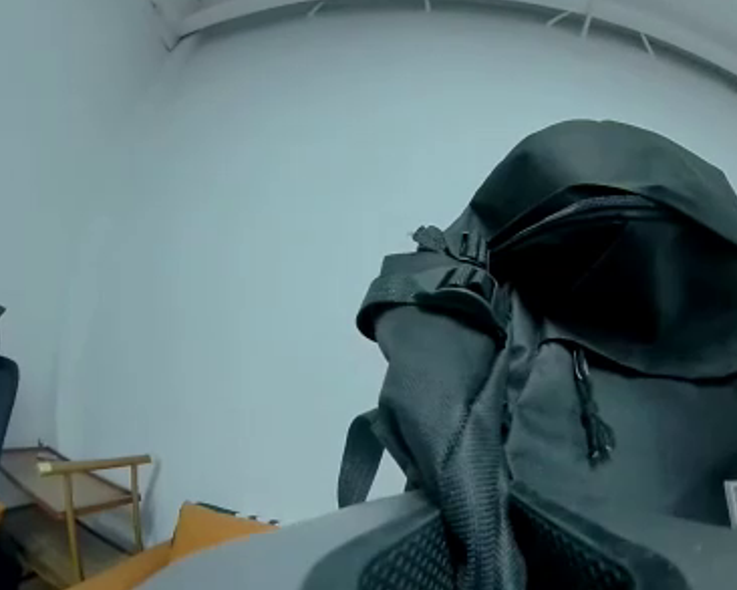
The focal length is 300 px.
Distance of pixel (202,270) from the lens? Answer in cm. 102.2 cm
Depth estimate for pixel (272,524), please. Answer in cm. 72.9 cm
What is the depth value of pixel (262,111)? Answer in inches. 46.9 in
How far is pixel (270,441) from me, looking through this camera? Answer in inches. 32.0 in
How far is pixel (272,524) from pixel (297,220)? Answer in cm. 87.3 cm
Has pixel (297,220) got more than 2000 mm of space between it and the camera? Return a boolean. false
